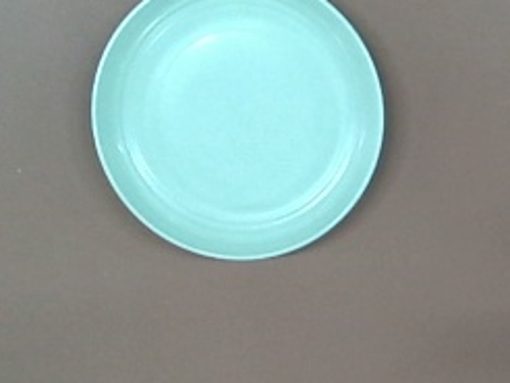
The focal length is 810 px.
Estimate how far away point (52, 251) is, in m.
0.59
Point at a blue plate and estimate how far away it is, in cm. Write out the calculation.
Pixel: (237, 94)
Edge pixels: (134, 10), (340, 217)
Span in the image = √((340 - 134)² + (217 - 10)²) = 292 px
Actual span ≈ 19.7 cm
Distance = focal length · actual span / span in the image = 810 · 19.7 / 292 = 54.6 cm
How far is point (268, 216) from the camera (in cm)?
58.1
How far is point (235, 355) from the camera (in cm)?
61.5
